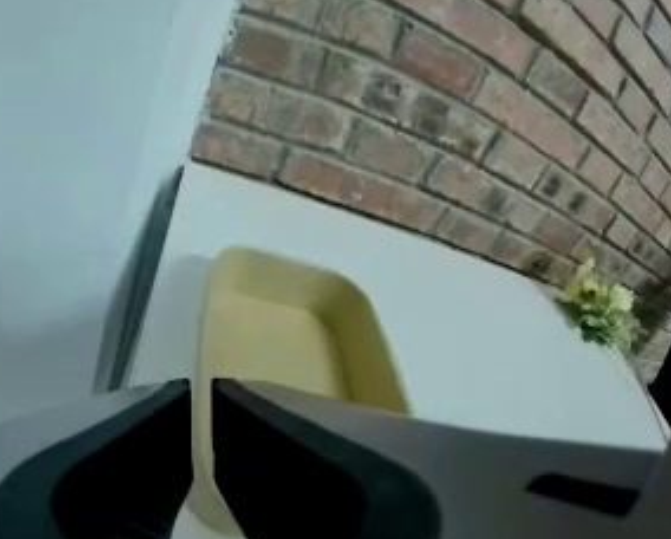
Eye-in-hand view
**Question:** Find the distance between the point at (435,386) and the camera.
**Answer:** 31.4 centimetres

**Question:** Where along the depth axis is the point at (83,247), counting from the camera?
**Answer:** 21.2 centimetres

**Question:** depth from camera for the point at (114,277)
**Answer:** 24.1 centimetres

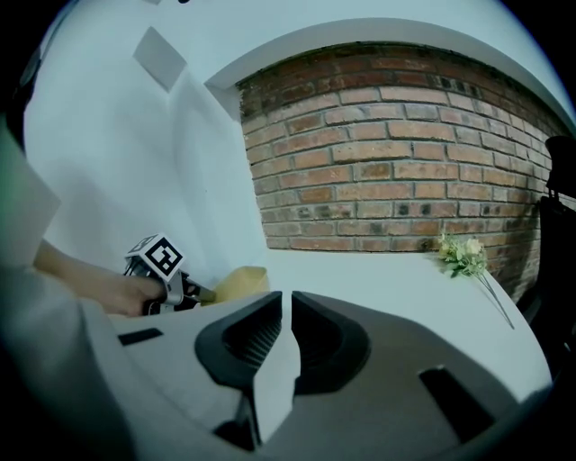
**Question:** Find the distance between the point at (184,213) and the camera.
**Answer:** 36.0 centimetres

**Question:** Where along the depth axis is the point at (247,184), counting from the camera?
**Answer:** 49.1 centimetres

**Question:** depth from camera for the point at (341,334)
**Answer:** 5.3 centimetres

